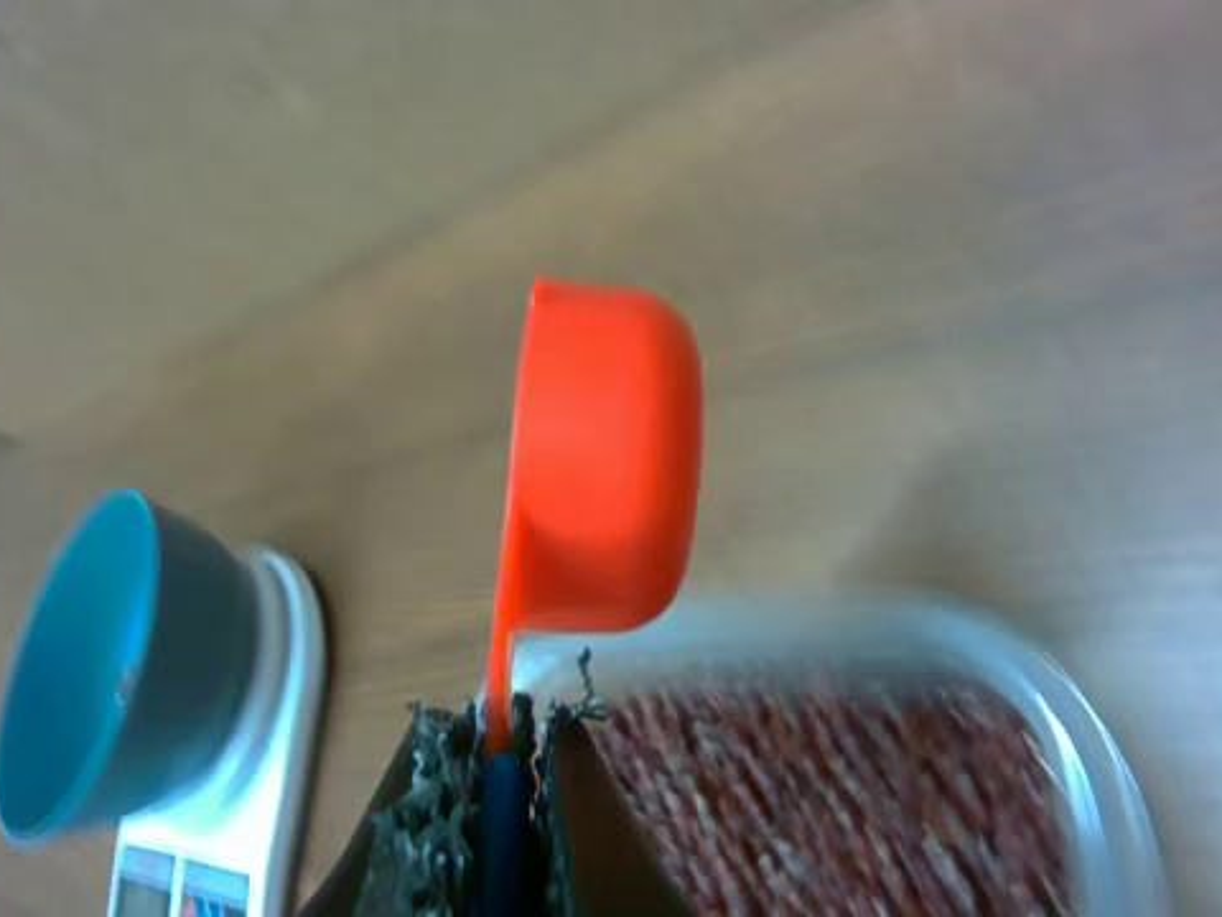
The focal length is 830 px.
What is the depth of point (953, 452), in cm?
24.9
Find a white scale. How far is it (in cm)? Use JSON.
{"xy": [204, 849], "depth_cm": 40.5}
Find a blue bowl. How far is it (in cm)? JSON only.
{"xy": [174, 676], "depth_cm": 35.7}
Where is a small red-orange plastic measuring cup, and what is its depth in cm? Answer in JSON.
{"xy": [612, 390], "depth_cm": 11.6}
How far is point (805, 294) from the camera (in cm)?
30.8
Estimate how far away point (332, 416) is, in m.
0.518
